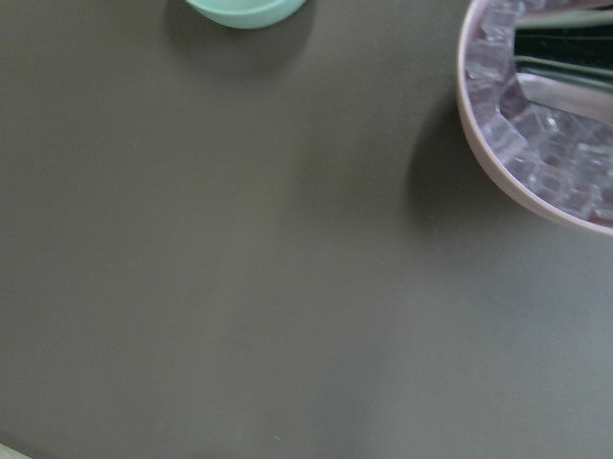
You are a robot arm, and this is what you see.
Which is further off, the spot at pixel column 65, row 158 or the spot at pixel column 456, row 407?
The spot at pixel column 65, row 158
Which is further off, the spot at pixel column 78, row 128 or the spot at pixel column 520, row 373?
The spot at pixel column 78, row 128
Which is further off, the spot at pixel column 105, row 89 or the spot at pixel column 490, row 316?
The spot at pixel column 105, row 89
